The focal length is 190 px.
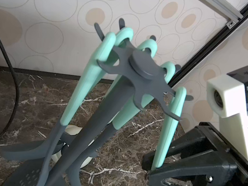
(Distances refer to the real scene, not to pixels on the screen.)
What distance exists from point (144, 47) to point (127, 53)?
20mm

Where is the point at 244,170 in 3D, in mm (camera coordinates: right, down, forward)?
(122, 73, 181)

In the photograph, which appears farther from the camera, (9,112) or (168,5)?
(168,5)

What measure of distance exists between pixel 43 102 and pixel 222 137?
19.14 inches

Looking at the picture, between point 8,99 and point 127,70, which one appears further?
point 8,99

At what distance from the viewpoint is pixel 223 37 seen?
0.810 meters

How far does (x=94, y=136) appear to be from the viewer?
23.5 centimetres

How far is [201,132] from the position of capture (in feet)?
0.734

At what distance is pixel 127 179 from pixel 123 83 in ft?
1.490

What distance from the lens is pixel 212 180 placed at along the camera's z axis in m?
0.187

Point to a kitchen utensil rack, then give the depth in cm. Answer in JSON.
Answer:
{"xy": [139, 67], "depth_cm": 17.0}

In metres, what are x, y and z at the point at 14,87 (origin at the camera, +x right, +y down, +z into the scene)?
(-0.303, -0.013, 0.533)

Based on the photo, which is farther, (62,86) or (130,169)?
(62,86)

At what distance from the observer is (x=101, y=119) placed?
0.699ft

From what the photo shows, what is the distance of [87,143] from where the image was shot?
243 millimetres

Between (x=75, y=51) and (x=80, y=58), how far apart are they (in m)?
0.035

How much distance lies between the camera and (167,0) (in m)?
0.608

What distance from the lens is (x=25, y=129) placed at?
48.3 centimetres
